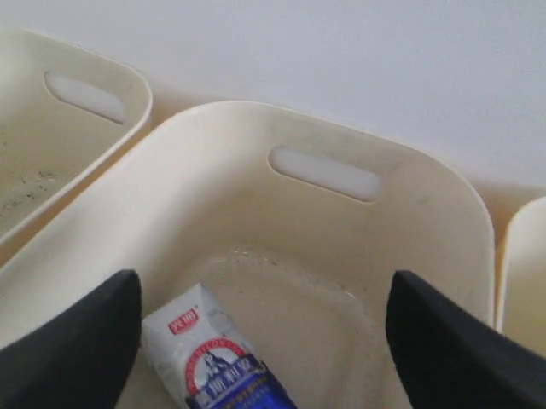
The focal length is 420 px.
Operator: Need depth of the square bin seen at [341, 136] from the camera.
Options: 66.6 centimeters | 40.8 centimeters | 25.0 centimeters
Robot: 25.0 centimeters
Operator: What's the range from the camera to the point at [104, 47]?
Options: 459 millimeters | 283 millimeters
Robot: 283 millimeters
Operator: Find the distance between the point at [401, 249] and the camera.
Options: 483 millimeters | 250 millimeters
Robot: 250 millimeters
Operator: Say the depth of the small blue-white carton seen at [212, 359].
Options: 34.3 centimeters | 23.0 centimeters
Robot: 23.0 centimeters
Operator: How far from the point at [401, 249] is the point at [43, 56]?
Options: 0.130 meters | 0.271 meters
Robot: 0.271 meters
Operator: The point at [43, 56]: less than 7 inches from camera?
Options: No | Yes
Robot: No
